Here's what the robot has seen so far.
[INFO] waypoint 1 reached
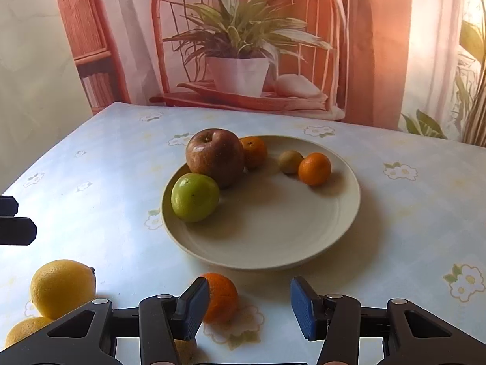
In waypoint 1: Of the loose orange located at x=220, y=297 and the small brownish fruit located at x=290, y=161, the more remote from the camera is the small brownish fruit.
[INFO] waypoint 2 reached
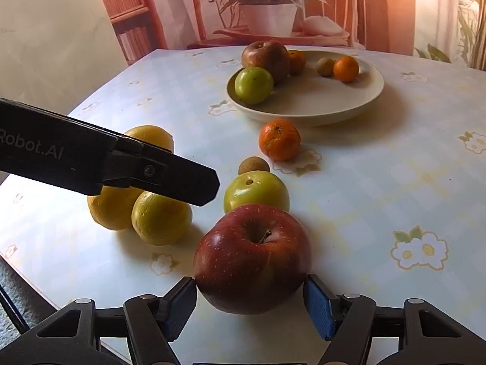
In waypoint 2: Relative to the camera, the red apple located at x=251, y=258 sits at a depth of 12.7 centimetres.
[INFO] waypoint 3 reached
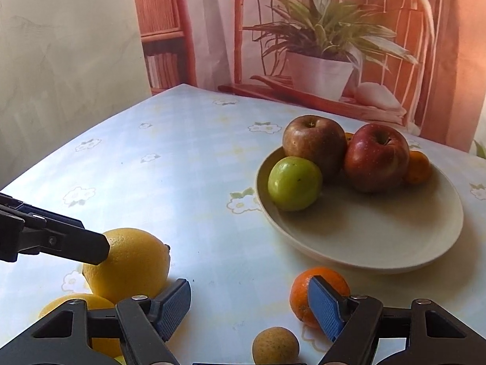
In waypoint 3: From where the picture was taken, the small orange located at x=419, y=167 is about 25.7 centimetres away.
